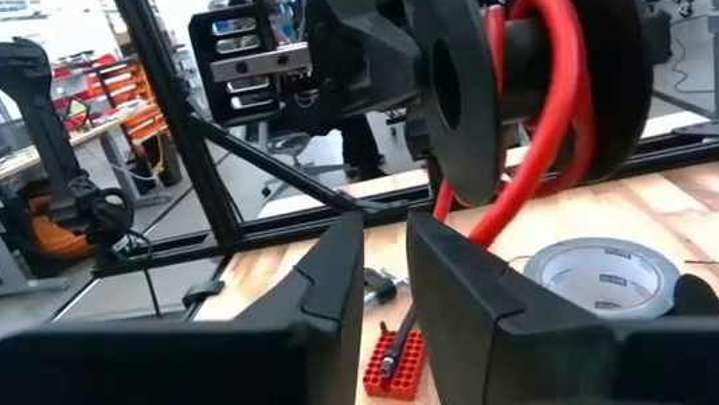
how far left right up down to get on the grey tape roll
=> 8.5 in right and 6.5 in down
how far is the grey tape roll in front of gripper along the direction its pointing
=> Approx. 8.4 in
